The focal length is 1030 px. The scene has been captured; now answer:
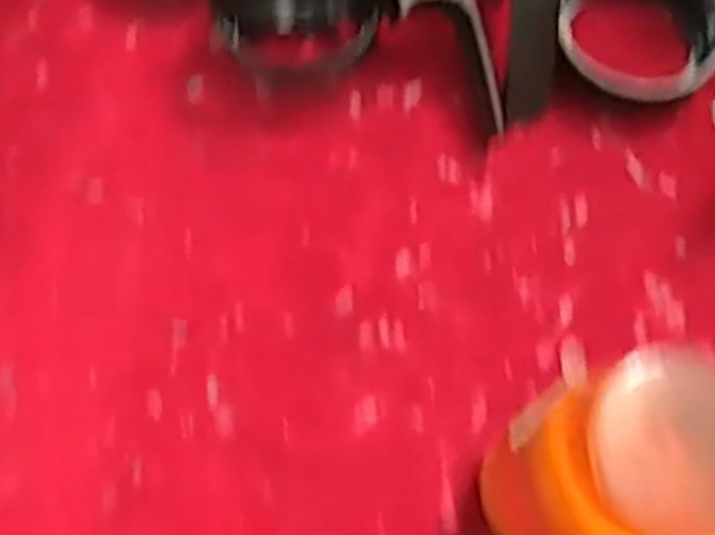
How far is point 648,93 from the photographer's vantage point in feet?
1.425

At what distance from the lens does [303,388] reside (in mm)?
387

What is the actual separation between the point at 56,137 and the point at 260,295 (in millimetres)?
113

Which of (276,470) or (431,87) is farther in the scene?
(431,87)

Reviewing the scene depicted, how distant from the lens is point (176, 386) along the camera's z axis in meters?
0.385

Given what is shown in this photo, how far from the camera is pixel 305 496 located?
0.373 metres

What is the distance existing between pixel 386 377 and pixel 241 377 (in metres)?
0.055

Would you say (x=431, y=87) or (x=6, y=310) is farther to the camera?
(x=431, y=87)

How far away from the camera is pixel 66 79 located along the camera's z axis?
17.18 inches

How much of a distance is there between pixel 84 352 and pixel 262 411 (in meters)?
0.072

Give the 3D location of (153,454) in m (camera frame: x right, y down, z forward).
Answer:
(-0.074, 0.068, 0.375)

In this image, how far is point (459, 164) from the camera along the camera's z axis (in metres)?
0.424

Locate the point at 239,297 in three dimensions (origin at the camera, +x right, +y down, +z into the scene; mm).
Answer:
(-46, 12, 400)

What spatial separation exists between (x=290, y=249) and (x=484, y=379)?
0.091 m

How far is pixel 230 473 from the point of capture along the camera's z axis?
37.4 cm

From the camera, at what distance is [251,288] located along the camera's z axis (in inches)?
15.80

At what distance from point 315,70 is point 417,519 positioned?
194 millimetres

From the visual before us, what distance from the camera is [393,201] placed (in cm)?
41.8

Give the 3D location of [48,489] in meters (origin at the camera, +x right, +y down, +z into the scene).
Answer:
(-0.111, 0.080, 0.369)

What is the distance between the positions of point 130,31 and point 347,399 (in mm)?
192

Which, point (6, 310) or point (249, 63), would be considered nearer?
point (6, 310)
